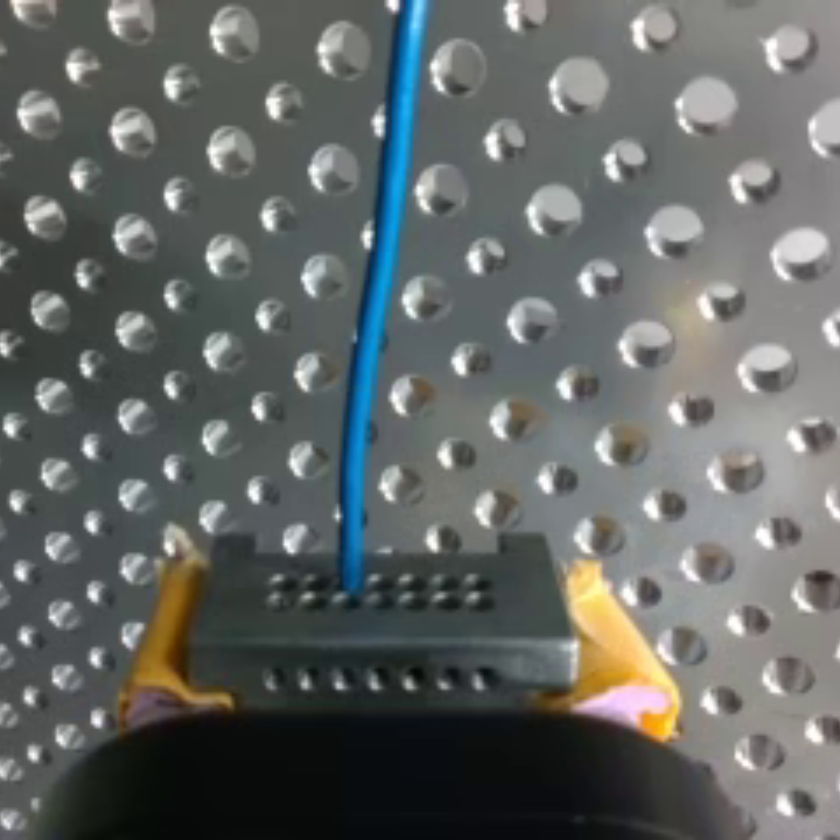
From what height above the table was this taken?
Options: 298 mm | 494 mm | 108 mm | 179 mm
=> 179 mm
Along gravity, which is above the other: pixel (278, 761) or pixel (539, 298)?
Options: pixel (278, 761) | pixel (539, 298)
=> pixel (278, 761)
